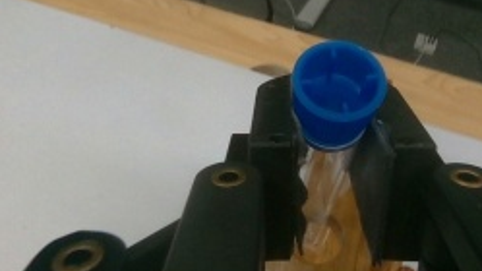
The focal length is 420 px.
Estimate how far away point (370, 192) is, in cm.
8.4
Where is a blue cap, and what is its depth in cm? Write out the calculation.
Pixel: (337, 76)
Opposite edges: (339, 41), (339, 148)
Apparent size = 148 - 41 = 107 px
Real size ~ 2.2 cm
Depth = focal length * real size / apparent size = 420 * 2.2 / 107 = 8.6 cm
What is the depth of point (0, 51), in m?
0.35
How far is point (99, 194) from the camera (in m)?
0.26
